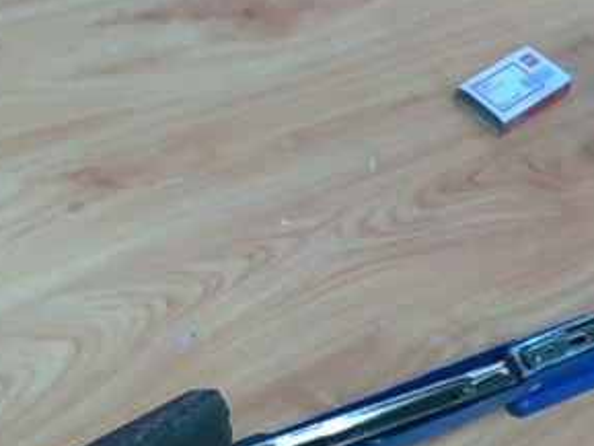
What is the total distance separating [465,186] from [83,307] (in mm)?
212

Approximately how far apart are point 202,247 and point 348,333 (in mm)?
86

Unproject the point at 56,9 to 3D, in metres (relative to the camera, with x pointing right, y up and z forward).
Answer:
(-0.138, 0.124, 0.518)

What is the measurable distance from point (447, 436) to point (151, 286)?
158 millimetres

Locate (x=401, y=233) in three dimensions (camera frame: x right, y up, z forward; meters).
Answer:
(0.056, -0.005, 0.430)

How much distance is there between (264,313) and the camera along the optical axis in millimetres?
395

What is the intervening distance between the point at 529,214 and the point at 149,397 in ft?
0.741

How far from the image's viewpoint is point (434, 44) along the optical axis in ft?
1.730

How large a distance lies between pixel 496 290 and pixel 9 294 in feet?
0.769

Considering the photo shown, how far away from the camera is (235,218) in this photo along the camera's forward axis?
1.410ft

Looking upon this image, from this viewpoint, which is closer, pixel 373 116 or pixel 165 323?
pixel 165 323

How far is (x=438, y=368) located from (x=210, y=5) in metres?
0.293

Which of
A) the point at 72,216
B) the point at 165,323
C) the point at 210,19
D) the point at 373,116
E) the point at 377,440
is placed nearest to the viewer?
the point at 377,440

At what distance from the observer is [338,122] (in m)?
0.478

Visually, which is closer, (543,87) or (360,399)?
(360,399)

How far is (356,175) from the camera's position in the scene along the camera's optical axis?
0.453 metres

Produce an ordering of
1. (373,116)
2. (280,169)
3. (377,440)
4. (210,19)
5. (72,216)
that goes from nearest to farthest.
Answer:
(377,440) < (72,216) < (280,169) < (373,116) < (210,19)

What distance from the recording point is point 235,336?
38.6 centimetres

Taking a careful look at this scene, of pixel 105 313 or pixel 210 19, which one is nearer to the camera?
pixel 105 313

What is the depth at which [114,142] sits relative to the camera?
456 mm

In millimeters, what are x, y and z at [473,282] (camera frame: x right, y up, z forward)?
(92, -31, 412)

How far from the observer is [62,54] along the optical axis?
0.495 m

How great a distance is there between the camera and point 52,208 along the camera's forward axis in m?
0.427
